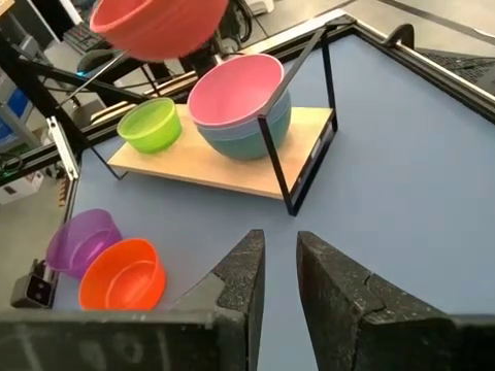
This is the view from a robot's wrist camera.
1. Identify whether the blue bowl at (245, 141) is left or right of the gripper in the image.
left
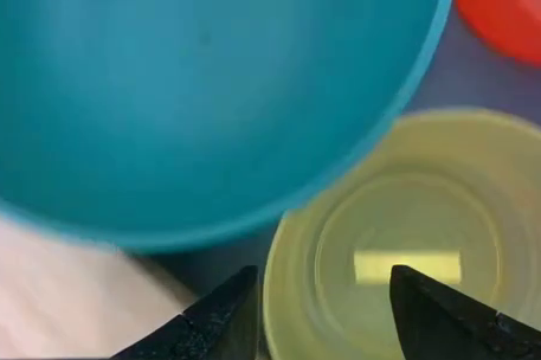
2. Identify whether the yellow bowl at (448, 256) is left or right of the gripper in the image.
right
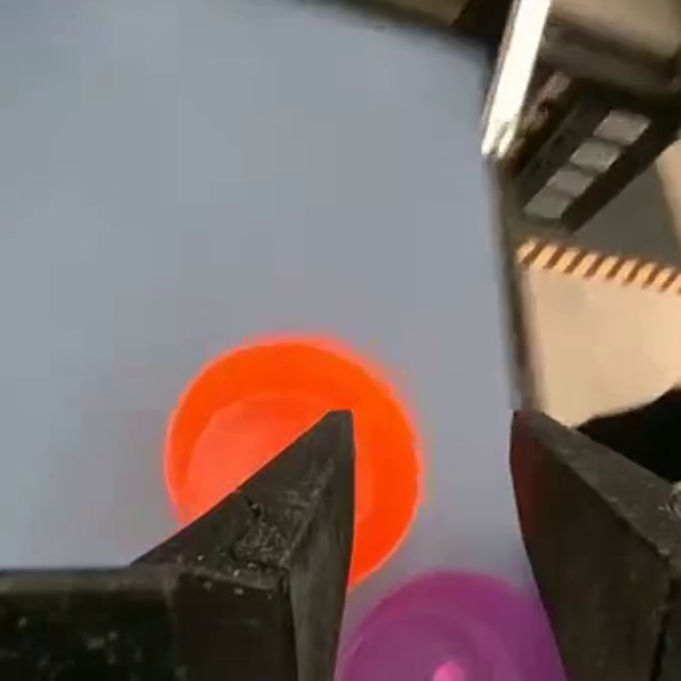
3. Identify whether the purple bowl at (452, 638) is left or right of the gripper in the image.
right
